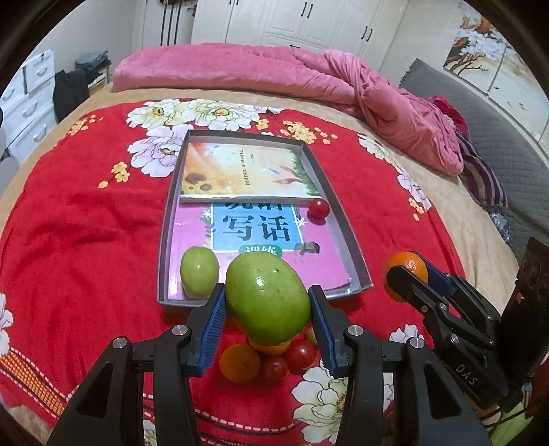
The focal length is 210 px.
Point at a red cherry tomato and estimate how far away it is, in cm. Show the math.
Location: (318, 208)
Edge pixels: (318, 220), (319, 199)
Size in pixels = sqrt((319 - 318)^2 + (220 - 199)^2) = 21 px
Real size ≈ 3.0 cm
Distance = focal length * real size / size in pixels = 210 * 3.0 / 21 = 30.0 cm
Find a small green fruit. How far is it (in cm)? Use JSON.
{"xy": [199, 271], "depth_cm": 17.7}
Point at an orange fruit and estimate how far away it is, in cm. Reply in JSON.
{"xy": [240, 363], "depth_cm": 16.1}
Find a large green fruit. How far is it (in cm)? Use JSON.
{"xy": [268, 297], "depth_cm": 9.4}
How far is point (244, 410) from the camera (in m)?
0.148
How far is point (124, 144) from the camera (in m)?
0.290
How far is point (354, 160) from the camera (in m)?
0.421
